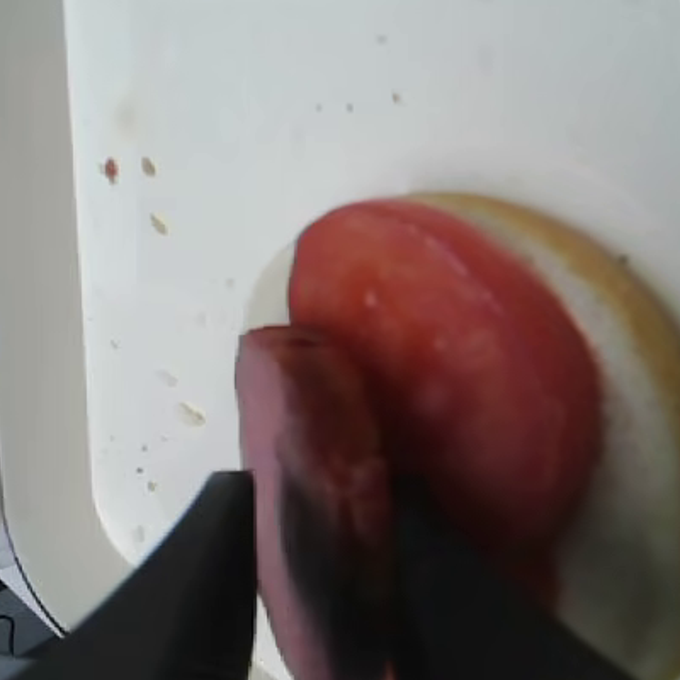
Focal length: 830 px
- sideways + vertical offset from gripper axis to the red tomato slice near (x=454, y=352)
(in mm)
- It's 19 millimeters right and 26 millimeters up.
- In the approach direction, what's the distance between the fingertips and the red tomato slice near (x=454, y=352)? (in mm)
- 8 millimeters ahead.
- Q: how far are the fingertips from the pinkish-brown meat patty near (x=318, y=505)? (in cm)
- Close to 1.7 centimeters.
